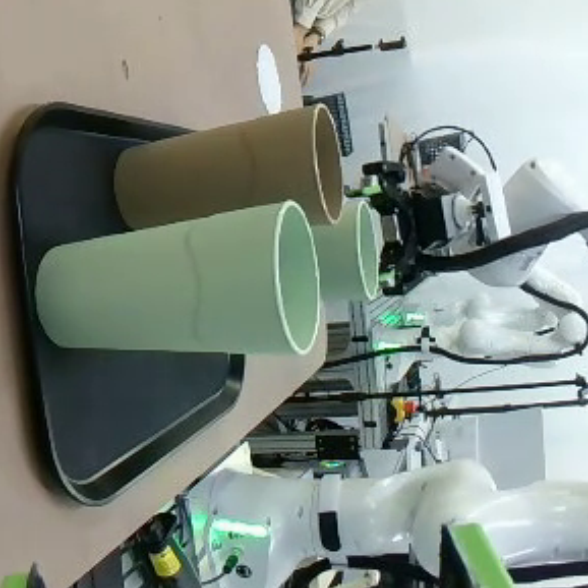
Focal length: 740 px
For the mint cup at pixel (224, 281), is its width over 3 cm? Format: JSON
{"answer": true}
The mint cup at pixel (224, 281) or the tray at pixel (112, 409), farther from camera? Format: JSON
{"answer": "tray"}
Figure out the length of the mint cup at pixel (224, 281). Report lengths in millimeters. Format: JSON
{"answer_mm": 172}
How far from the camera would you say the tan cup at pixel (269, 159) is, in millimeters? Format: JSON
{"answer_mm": 487}
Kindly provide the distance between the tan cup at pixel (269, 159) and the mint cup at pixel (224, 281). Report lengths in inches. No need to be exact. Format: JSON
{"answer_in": 5}
